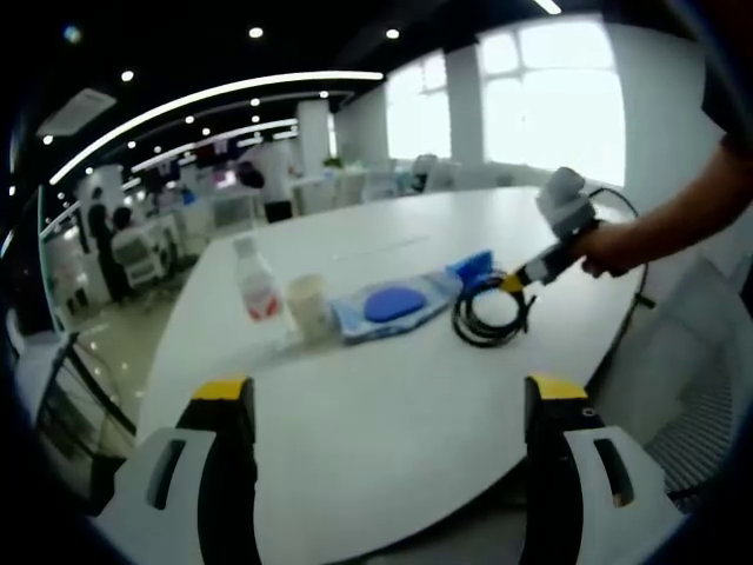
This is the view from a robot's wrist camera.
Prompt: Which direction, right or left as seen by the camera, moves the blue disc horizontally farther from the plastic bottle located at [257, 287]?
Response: right

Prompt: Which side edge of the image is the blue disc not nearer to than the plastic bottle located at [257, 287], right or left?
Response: left

